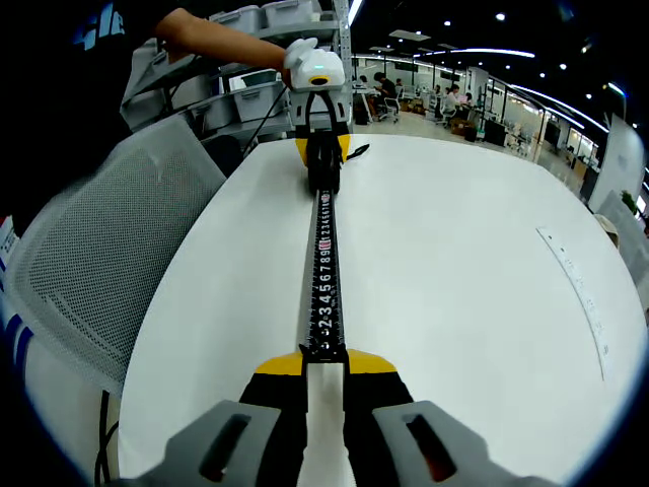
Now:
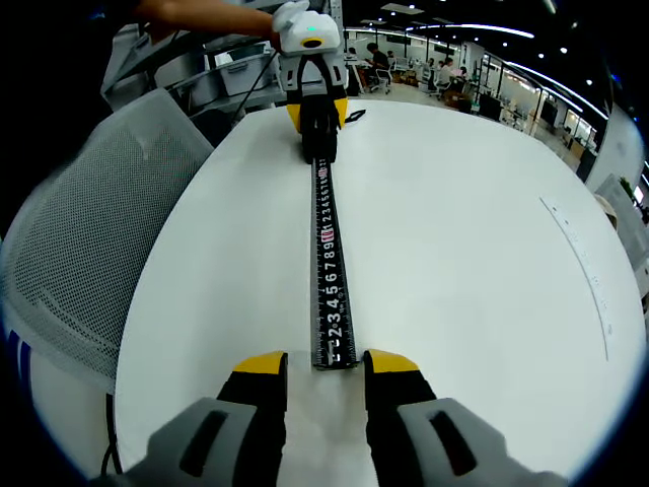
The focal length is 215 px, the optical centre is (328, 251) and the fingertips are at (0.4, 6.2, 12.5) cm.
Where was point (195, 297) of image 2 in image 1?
[208, 315]
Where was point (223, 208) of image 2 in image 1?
[234, 238]
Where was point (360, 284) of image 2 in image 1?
[357, 309]
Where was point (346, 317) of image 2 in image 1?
[337, 323]
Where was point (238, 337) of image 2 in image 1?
[247, 350]
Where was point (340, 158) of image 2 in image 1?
[343, 193]
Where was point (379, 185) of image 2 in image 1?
[379, 220]
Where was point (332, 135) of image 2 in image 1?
[335, 169]
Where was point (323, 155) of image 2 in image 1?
[327, 186]
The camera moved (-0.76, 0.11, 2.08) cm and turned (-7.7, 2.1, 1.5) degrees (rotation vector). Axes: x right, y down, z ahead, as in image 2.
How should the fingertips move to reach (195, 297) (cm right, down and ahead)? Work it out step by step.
Match in image 1: (208, 315)
Lens distortion: too large to triangulate
Depth by eye ~ 15.6 cm
Right of the camera ~ -11.5 cm
Down from the camera ~ 4.0 cm
From the fingertips = (right, down, depth) - fingertips = (-11.5, 4.0, 15.6) - (0.4, 6.2, 12.5) = (-11.9, -2.2, 3.1) cm
If I closed now, would that point be between the fingertips? no
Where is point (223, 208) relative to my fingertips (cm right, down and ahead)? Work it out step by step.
Match in image 1: (234, 238)
Lens distortion: small
Without the rotation = (234, 238) rotated by (7.7, -2.1, -1.5) degrees = (222, 211)
Disparity in y = 211 - 208 = 3 px, too small to triangulate
Depth by eye ~ 22.4 cm
Right of the camera ~ -12.1 cm
Down from the camera ~ -4.9 cm
From the fingertips = (right, down, depth) - fingertips = (-12.1, -4.9, 22.4) - (0.4, 6.2, 12.5) = (-12.5, -11.1, 9.9) cm
If I closed now, would that point be between the fingertips? no
